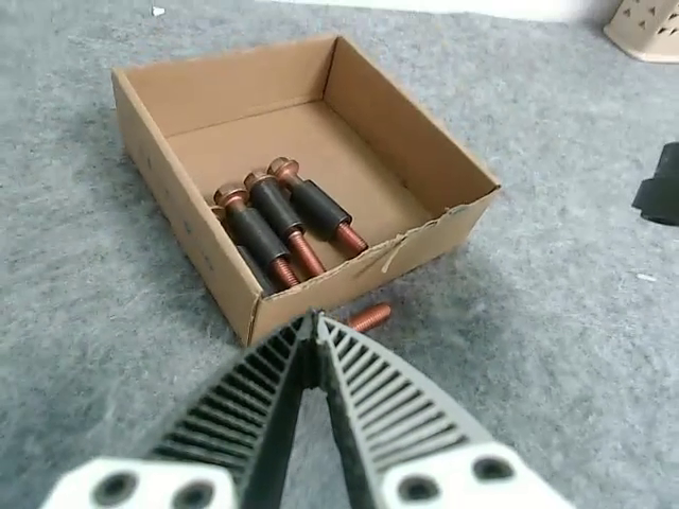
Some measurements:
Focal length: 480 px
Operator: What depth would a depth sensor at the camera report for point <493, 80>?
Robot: 43.3 cm
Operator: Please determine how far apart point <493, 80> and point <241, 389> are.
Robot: 41.2 cm
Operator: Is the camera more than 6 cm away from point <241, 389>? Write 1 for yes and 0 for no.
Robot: 1
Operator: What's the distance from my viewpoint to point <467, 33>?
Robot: 47.7 cm
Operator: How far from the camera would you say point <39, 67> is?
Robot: 31.2 cm
